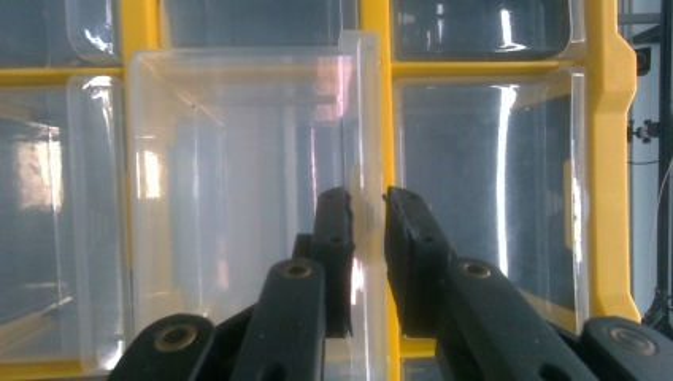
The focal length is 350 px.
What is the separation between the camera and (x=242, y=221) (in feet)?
0.425

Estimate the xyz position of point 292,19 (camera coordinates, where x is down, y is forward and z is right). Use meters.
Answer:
(-0.069, 0.139, -0.017)

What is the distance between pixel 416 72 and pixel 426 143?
0.100ft

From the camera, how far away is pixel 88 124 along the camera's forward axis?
0.131 metres

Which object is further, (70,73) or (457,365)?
(70,73)

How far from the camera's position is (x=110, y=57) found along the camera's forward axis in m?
0.134

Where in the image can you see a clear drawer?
(240, 159)

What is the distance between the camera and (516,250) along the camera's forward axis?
0.516 ft

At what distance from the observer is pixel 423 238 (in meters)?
0.072

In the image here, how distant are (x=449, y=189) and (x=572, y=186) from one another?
1.97 inches

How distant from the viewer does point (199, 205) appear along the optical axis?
13.0 cm

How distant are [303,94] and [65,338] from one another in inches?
5.63

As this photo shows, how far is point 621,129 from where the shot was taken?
0.460 feet

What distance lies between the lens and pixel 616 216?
14.1 cm

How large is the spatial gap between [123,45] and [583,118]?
18.7 cm

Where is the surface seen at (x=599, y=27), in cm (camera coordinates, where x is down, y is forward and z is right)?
(-6.5, 13.7, 10.5)

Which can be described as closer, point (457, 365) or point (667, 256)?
point (457, 365)

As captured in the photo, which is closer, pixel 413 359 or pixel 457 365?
pixel 457 365
